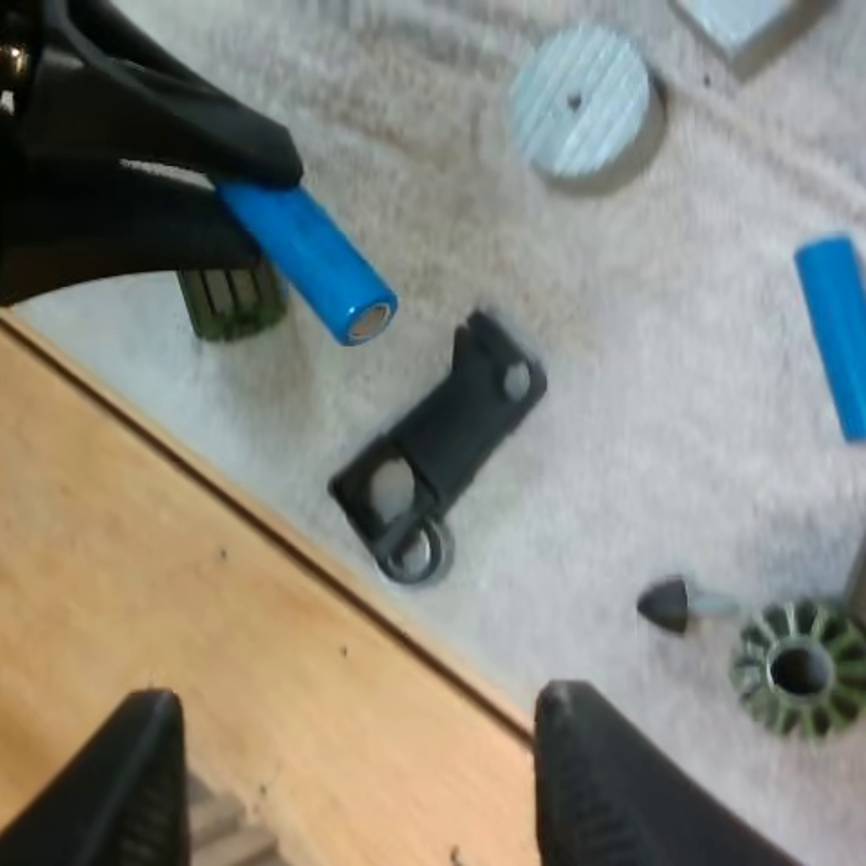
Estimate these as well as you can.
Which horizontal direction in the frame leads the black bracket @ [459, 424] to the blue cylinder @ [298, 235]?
Left.
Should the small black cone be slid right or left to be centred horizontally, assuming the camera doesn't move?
Left.
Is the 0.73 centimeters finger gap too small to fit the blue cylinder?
Yes.
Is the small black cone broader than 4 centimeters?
No.
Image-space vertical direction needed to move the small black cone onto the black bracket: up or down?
Up.
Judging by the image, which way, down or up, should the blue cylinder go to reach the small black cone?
Down.
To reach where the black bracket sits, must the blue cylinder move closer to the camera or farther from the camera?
Farther.
